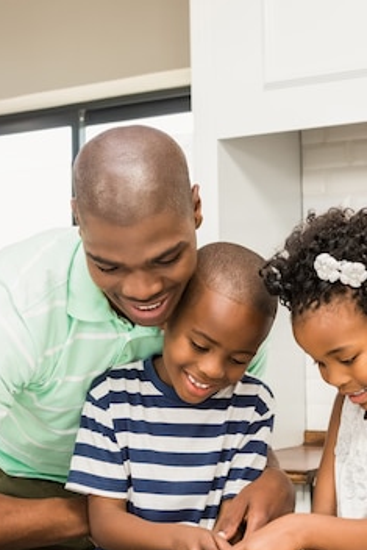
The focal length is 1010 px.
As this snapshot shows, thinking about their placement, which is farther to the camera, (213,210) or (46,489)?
(213,210)

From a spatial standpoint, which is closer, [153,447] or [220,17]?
[153,447]

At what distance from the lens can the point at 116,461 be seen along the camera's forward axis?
149cm

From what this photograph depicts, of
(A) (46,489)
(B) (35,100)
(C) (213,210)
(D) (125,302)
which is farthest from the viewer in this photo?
(B) (35,100)

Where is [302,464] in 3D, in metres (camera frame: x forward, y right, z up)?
(2.55, 0.30, -0.48)

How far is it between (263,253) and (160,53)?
41.4 inches

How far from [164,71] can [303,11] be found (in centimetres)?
103

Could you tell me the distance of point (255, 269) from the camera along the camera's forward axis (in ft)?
4.99

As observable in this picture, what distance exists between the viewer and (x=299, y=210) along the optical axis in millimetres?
3104

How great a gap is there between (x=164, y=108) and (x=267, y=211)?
1050 millimetres

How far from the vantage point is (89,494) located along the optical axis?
4.80ft

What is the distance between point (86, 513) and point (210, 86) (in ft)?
5.14

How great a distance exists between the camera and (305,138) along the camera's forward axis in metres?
3.11

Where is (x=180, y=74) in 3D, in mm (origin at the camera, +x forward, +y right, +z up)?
(3617, -11, 705)

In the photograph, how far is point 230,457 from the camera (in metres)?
1.54

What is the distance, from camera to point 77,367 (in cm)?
152

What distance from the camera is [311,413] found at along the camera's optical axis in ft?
10.1

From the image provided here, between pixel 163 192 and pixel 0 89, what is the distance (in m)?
2.80

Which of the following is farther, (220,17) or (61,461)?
(220,17)

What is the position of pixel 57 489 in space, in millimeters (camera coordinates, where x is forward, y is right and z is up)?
(1644, -207, -351)

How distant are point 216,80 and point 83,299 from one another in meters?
1.41

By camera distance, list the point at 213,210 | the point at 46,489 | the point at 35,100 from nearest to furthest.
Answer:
the point at 46,489 < the point at 213,210 < the point at 35,100

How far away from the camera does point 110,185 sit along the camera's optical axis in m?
1.32
